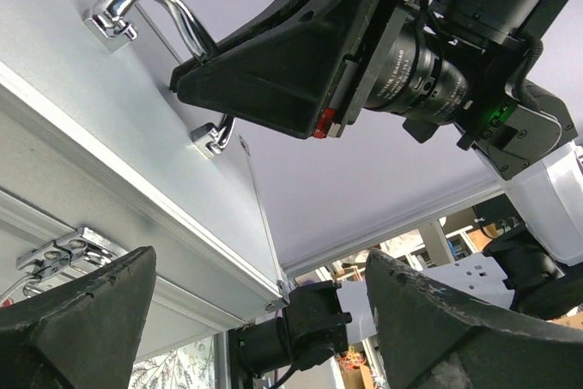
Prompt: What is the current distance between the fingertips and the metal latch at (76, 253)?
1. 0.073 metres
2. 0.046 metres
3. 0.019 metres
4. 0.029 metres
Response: 1

